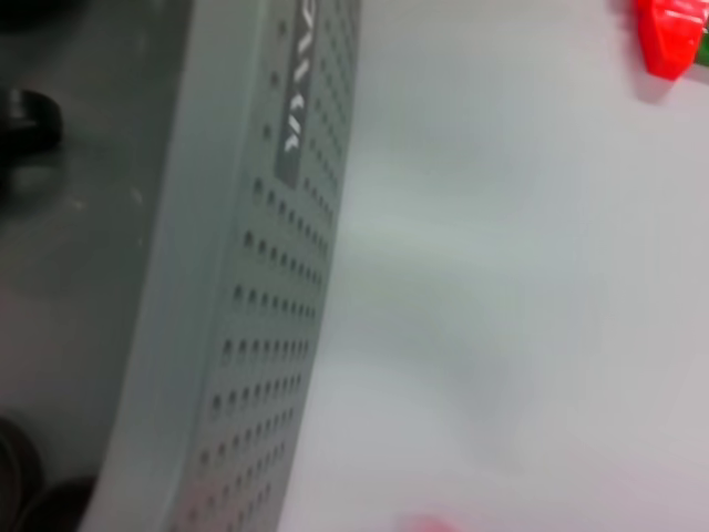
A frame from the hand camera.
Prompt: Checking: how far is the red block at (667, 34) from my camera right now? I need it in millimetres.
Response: 229

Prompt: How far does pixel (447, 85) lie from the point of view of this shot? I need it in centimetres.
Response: 24.6

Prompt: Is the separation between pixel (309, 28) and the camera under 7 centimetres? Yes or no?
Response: No.

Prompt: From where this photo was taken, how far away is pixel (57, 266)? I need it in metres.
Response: 0.252

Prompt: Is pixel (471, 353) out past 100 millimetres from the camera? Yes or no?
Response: Yes.

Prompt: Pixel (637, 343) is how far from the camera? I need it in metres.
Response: 0.229

